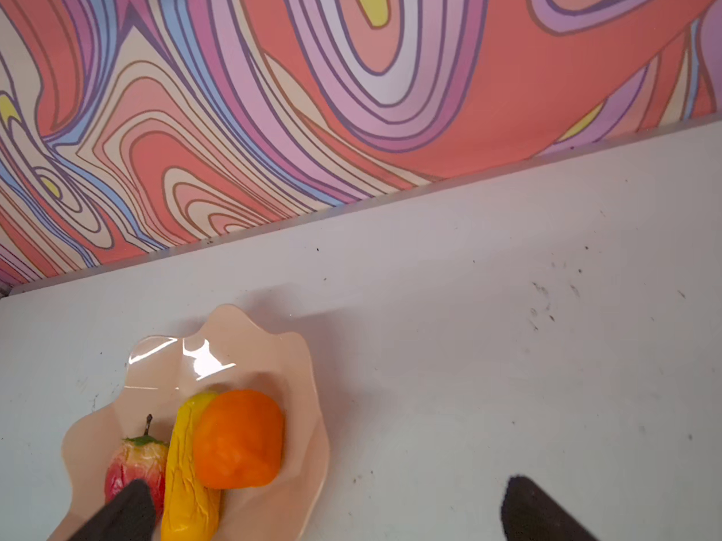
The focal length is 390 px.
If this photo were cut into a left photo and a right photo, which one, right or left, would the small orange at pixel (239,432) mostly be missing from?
right
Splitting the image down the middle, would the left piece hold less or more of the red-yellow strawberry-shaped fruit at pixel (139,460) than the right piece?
more
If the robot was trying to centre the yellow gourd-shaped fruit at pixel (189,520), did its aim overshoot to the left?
no
